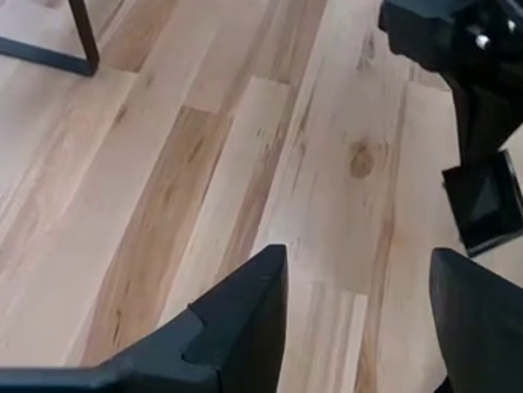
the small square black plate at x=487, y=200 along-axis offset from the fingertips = 21.8 cm
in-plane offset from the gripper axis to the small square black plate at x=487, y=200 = right by 10.2 cm, down by 6.8 cm
